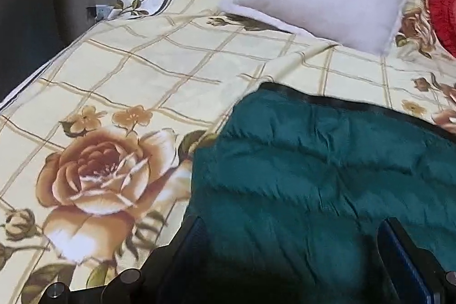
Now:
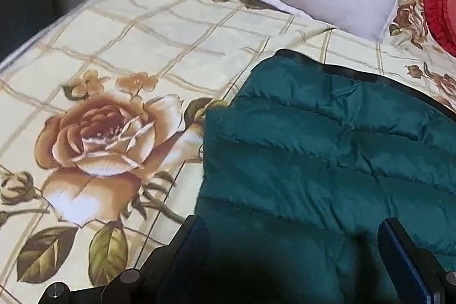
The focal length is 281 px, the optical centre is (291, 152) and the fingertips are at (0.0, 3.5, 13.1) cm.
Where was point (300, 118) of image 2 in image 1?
[281, 160]
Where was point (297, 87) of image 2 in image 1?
[279, 124]
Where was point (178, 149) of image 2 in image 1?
[170, 187]
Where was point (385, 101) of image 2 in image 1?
[376, 132]
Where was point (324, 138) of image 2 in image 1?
[305, 181]
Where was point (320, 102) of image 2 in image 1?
[303, 141]
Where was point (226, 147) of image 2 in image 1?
[209, 192]
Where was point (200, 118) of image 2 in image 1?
[192, 154]
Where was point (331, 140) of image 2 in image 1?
[312, 182]
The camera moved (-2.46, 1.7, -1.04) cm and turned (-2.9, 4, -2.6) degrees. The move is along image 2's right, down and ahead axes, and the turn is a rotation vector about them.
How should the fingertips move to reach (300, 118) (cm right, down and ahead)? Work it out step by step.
Same point in image 1: (281, 160)
Lens distortion: small
Without the rotation = (281, 160) rotated by (2.9, -4, 2.6) degrees = (261, 145)
Shift in x = 261 - 300 = -39 px
Pixels from centre = 261 - 291 = -30 px
Depth = (focal length * move right - pixels from centre * move ahead) / shift = (281 * (-2.46) - (-30) * (-1.04)) / (-39) = (-691.26 - 31.2) / (-39) = -722.46 / (-39) = 18.5 cm
Right of the camera = (x - centre x) * depth / focal length = (300 - 291) * 18.5 / 281 = 0.6 cm
Down from the camera = (y - centre y) * depth / focal length = (118 - 152) * 18.5 / 281 = -2.2 cm
Offset = (right, down, depth) - fingertips = (0.6, -2.2, 18.5) - (0.0, 3.5, 13.1) = (0.6, -5.7, 5.4) cm
Is that point where the fingertips would close? no
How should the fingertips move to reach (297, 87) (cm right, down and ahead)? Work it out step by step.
Same point in image 1: (279, 124)
Lens distortion: small
Without the rotation = (279, 124) rotated by (2.9, -4, 2.6) degrees = (261, 108)
Shift in x = 261 - 297 = -36 px
Pixels from centre = 261 - 291 = -30 px
Depth = (focal length * move right - pixels from centre * move ahead) / shift = (281 * (-2.46) - (-30) * (-1.04)) / (-36) = (-691.26 - 31.2) / (-36) = -722.46 / (-36) = 20.1 cm
Right of the camera: about 0.5 cm
Down from the camera: about -4.8 cm
Offset = (right, down, depth) - fingertips = (0.5, -4.8, 20.1) - (0.0, 3.5, 13.1) = (0.5, -8.3, 7.0) cm
Is that point where the fingertips would close? no
